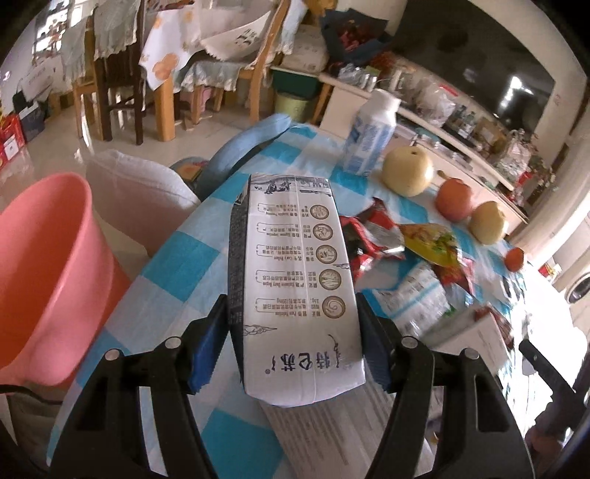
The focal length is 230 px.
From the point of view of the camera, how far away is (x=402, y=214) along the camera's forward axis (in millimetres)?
291

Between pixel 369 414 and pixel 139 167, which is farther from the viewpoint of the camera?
pixel 139 167

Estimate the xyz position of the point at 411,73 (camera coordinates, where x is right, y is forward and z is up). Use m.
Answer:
(0.748, 0.968, 1.042)

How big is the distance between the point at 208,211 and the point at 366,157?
227mm

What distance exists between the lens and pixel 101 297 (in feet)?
0.425

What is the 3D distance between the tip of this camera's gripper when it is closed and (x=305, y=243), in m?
0.039

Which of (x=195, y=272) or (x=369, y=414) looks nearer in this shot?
(x=369, y=414)

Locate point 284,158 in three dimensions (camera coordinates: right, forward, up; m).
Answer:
(-0.011, 0.309, 0.118)

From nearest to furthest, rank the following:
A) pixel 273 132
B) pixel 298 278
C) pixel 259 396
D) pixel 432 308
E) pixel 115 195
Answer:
pixel 259 396
pixel 298 278
pixel 432 308
pixel 115 195
pixel 273 132

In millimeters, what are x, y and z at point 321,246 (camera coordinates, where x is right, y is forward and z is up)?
(15, 112, -3)

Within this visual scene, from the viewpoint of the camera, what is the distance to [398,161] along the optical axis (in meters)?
0.291

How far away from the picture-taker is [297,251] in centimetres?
10.8

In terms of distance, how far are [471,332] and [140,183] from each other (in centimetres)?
36.7

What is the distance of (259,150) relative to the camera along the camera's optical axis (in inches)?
12.64

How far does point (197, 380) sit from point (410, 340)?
0.258 feet

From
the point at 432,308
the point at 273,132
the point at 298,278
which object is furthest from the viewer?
the point at 273,132

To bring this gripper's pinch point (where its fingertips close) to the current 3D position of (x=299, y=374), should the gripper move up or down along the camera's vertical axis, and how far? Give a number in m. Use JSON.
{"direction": "down", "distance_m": 0.019}

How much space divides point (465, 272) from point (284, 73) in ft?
4.558

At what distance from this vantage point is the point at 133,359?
6.2 centimetres

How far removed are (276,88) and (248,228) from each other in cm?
143.6

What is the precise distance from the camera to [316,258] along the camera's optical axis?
4.24 inches

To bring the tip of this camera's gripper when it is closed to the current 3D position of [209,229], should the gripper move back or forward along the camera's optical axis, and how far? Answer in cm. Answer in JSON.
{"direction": "forward", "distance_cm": 7.1}

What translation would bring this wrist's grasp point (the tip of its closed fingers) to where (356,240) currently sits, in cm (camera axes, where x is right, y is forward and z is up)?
(5.5, 5.7, 3.5)

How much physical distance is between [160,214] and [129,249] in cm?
54.9

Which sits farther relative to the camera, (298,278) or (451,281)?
(451,281)

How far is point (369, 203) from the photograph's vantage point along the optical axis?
0.284 meters

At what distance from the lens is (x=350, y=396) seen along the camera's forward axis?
0.113 meters
